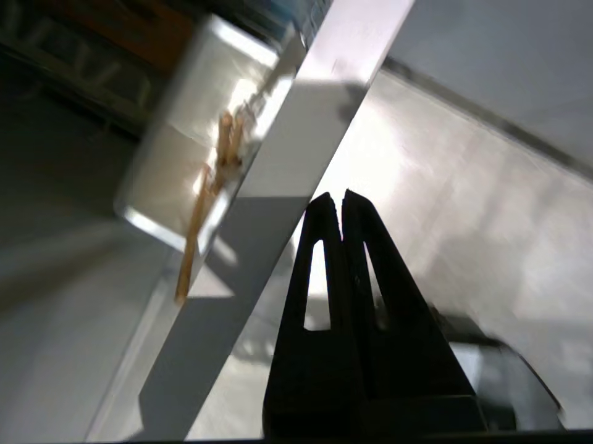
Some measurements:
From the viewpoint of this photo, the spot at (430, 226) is 89.4 centimeters away.
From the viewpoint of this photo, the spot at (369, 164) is 88.6 centimeters away.
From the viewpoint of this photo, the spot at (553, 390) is 90.2 centimeters away.
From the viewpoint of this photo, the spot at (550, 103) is 60.5 centimeters away.
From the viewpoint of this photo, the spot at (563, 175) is 86.5 centimeters away.
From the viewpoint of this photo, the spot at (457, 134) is 86.9 centimeters away.
